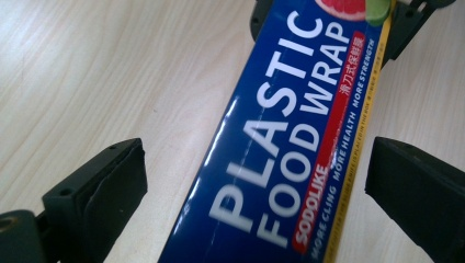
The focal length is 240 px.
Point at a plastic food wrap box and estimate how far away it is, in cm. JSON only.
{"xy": [262, 214], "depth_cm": 7.8}
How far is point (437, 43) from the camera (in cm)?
24.8
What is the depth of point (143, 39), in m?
0.229
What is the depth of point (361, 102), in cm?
9.1
